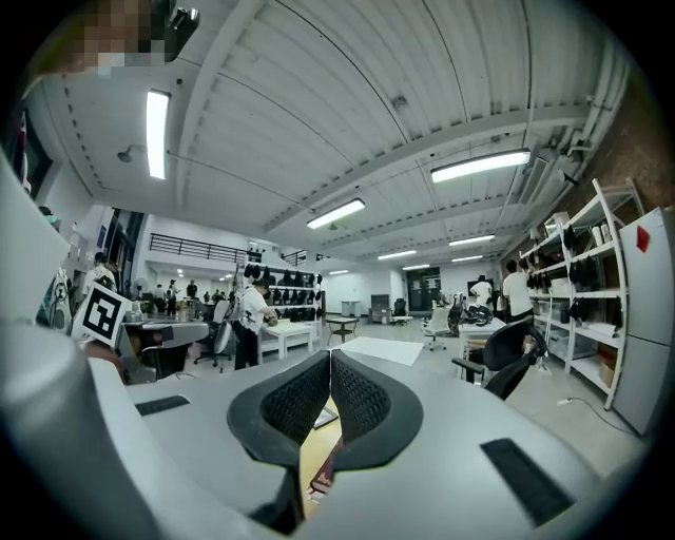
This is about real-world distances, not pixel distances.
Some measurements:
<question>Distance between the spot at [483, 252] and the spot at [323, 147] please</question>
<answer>19.5 feet</answer>
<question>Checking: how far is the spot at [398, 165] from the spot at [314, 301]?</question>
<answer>11.1 feet</answer>
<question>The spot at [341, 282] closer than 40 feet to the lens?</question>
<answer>yes</answer>
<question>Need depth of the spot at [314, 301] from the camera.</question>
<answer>13.2 feet</answer>
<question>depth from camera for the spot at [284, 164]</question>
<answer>6.1 feet</answer>
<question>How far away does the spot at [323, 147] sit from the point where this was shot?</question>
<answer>5.4 feet</answer>
